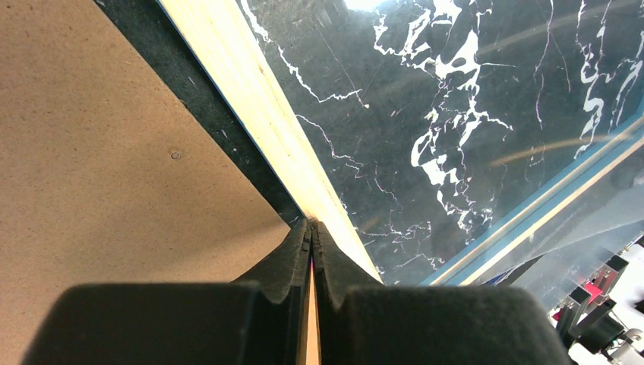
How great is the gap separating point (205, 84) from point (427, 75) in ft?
0.345

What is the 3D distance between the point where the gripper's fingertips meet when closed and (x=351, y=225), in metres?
0.048

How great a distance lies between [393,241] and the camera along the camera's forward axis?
0.224 meters

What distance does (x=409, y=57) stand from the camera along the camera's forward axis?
14.7cm

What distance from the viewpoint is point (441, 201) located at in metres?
0.228

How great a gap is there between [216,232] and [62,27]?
0.287 feet

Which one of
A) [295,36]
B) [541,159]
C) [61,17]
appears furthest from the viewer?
[541,159]

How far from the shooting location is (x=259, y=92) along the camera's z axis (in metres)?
0.111

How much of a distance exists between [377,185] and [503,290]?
0.152 meters

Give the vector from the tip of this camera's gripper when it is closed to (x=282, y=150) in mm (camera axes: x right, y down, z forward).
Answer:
(-10, -31, -25)

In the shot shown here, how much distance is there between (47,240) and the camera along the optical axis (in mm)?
110

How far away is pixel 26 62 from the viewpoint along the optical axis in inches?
3.29

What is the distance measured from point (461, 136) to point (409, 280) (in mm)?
130

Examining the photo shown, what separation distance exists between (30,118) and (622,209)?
2.211 feet

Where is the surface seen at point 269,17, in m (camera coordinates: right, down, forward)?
(-0.016, -0.056, 0.110)

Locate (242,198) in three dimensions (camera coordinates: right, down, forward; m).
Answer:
(-0.031, 0.005, 0.139)

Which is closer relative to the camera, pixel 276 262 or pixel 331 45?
pixel 276 262

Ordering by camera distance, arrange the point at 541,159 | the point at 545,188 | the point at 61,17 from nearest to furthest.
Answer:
the point at 61,17, the point at 541,159, the point at 545,188

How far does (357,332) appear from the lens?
0.031 metres

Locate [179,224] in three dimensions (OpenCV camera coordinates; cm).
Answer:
(-5.5, 1.6, 13.1)

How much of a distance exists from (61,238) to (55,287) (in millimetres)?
23

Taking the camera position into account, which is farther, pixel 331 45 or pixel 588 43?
pixel 588 43

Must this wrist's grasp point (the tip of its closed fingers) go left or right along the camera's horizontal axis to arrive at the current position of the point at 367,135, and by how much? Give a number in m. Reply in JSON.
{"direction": "right", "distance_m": 0.027}

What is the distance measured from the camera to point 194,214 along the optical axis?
0.132 metres

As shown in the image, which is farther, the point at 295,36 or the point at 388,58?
the point at 388,58

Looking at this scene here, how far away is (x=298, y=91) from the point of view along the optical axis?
12.9 cm

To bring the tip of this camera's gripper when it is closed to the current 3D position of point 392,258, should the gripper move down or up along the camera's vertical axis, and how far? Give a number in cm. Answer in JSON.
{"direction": "down", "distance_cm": 3.5}
